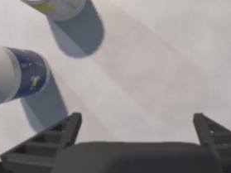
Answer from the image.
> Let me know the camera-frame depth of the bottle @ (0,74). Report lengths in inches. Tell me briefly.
The bottle @ (0,74) sits 8.6 in from the camera.
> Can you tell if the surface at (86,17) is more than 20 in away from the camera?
No
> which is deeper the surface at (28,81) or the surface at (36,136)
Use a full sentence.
Of the surface at (28,81) and the surface at (36,136), the more distant from the viewpoint is the surface at (28,81).
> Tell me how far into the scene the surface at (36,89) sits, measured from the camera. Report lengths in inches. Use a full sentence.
The camera sees the surface at (36,89) at a depth of 12.6 in.
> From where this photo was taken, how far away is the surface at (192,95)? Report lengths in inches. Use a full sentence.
Seen from the camera, the surface at (192,95) lies at a depth of 13.4 in.
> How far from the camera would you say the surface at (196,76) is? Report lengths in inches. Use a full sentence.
The distance between the camera and the surface at (196,76) comes out to 13.3 in.
